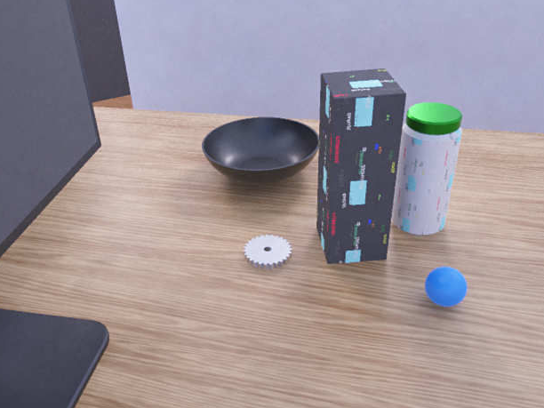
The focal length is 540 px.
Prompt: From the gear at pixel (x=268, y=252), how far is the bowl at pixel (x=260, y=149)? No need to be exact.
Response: 26 cm

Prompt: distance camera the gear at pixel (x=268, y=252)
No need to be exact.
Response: 62 cm

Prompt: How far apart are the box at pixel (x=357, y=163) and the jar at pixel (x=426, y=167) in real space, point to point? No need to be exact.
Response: 10 cm

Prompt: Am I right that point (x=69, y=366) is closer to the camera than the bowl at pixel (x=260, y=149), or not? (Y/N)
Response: Y

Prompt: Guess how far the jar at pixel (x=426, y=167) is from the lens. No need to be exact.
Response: 60 cm

